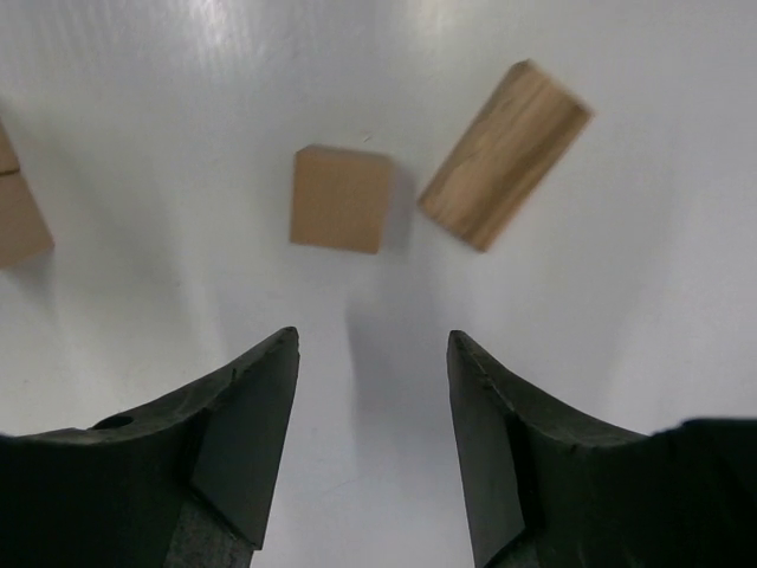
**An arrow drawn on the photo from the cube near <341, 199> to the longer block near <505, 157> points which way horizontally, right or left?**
right

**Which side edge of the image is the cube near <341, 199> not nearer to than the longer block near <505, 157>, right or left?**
right

